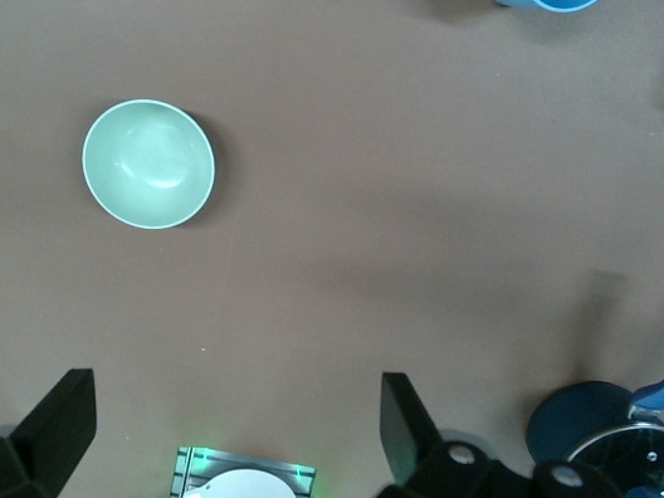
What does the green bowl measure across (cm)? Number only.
13.4

